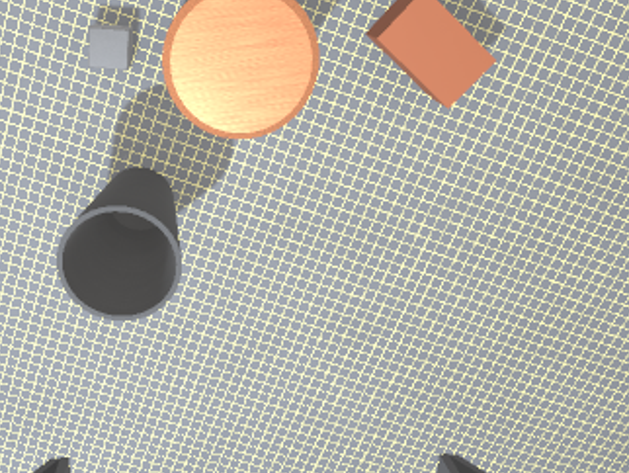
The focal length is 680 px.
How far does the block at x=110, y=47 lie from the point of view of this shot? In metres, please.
0.381 m

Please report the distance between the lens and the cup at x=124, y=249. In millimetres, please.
418 mm

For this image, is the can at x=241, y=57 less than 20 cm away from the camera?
No

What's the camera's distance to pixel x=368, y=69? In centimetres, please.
43.3 cm

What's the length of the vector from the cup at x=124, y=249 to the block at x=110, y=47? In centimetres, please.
12.4 cm

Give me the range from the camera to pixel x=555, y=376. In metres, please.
0.538 m

